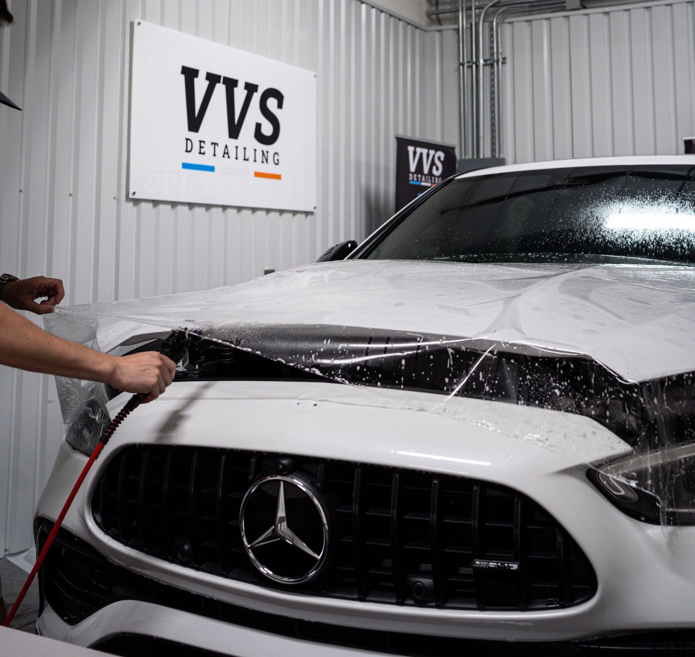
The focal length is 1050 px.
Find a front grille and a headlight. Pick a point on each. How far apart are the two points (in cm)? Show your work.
Front grille: pixel (364, 536), depth: about 212.6 cm
Headlight: pixel (87, 427), depth: about 260.1 cm
Difference in the image plane: about 70.2 cm
Depth difference = 260.1 - 212.6 = 47.5 cm
Straight-line distance = sqrt(difference in the image plane^2 + depth difference^2) = sqrt(70.2^2 + 47.5^2) = 84.8 cm
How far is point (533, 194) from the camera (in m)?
3.538
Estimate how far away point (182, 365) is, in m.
2.603
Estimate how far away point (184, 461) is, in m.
2.365
